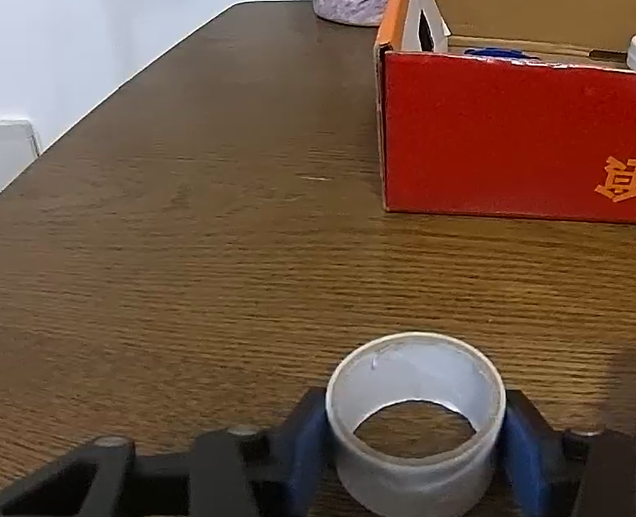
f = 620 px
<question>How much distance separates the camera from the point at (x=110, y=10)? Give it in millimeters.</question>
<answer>640</answer>
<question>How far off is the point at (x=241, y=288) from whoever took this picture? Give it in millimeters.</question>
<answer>223</answer>
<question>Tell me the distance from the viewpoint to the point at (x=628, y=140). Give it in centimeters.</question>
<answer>20.8</answer>
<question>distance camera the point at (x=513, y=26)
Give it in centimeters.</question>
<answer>39.9</answer>
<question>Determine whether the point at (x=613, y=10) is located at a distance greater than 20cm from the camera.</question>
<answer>yes</answer>
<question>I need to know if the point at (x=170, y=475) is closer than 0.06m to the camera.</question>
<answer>no</answer>
